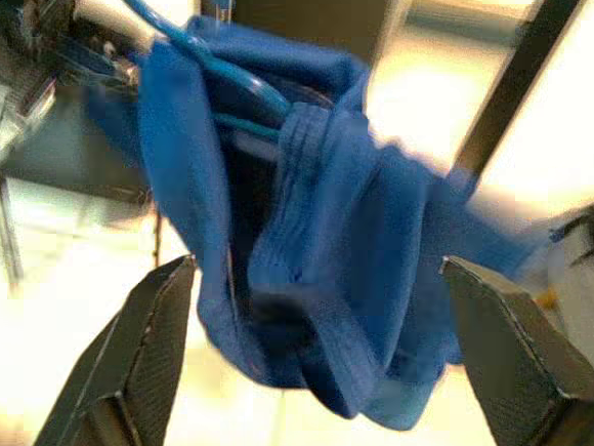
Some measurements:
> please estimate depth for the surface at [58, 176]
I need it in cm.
85.5 centimeters
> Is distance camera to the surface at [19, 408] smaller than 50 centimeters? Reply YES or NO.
NO
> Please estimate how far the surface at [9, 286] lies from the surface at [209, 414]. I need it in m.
0.633 meters
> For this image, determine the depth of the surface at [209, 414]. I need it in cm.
89.5 centimeters
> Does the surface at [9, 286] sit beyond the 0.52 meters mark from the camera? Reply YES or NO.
YES
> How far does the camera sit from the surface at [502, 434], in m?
0.088 meters
